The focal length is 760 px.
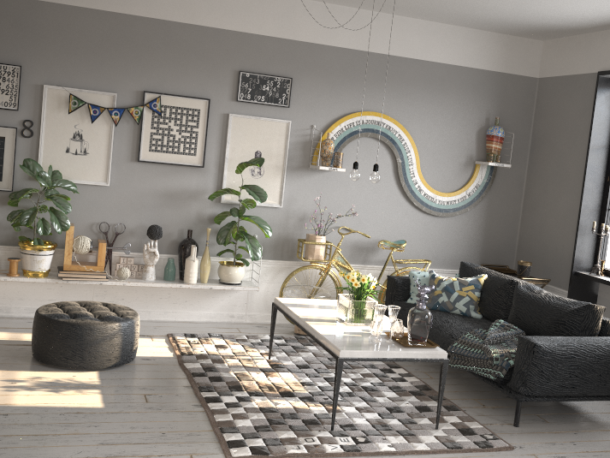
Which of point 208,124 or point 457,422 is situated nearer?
point 457,422

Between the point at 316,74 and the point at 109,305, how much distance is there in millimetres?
2826

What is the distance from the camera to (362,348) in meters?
4.51

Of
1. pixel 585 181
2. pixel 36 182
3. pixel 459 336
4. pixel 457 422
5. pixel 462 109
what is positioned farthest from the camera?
pixel 462 109

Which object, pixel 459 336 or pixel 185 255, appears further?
pixel 185 255

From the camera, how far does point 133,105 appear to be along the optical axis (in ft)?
21.3

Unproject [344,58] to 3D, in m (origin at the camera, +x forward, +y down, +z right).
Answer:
(7.03, -1.59, 0.37)

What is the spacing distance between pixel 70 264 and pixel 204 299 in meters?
1.25

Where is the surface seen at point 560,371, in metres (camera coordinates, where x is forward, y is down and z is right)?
(4.88, 0.92, 1.65)

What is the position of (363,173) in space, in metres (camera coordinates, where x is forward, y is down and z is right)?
(7.24, -0.53, 0.56)

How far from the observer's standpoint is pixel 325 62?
6.98 m

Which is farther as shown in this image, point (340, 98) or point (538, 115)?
point (538, 115)

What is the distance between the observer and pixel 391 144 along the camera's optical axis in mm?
7243

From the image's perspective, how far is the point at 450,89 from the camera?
24.3 ft

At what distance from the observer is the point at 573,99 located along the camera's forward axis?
7.13 metres

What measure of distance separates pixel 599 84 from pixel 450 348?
2.97 metres

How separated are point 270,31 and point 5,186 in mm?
2634

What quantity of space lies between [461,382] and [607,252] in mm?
2268

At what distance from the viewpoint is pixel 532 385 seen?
4879 millimetres

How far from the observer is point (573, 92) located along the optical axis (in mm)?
7139

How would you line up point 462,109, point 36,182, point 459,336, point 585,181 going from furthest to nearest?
point 462,109 > point 585,181 > point 36,182 > point 459,336

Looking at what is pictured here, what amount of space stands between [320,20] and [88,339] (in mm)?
3575

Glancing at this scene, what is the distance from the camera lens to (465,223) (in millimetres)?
7648
